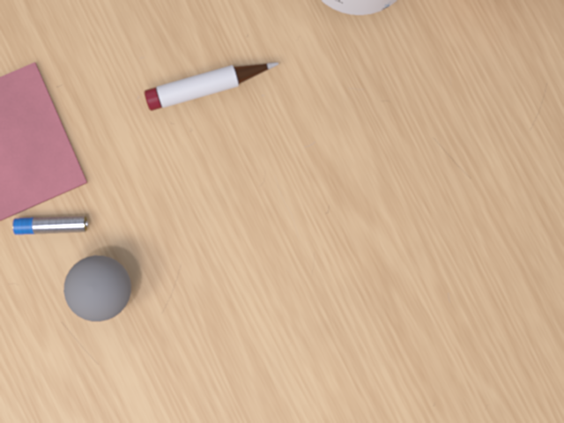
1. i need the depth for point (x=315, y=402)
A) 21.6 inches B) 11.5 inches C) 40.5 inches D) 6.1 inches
A) 21.6 inches
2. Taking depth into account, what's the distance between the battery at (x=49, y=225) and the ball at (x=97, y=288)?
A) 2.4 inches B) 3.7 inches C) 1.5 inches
A) 2.4 inches
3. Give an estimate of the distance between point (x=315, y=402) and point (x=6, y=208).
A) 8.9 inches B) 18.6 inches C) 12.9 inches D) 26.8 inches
A) 8.9 inches
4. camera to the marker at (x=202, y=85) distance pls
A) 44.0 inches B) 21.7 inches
B) 21.7 inches
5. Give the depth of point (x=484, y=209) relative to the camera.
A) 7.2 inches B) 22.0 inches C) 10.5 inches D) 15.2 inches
B) 22.0 inches
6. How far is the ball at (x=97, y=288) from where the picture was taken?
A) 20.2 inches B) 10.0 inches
A) 20.2 inches
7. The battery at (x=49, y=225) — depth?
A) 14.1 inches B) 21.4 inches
B) 21.4 inches
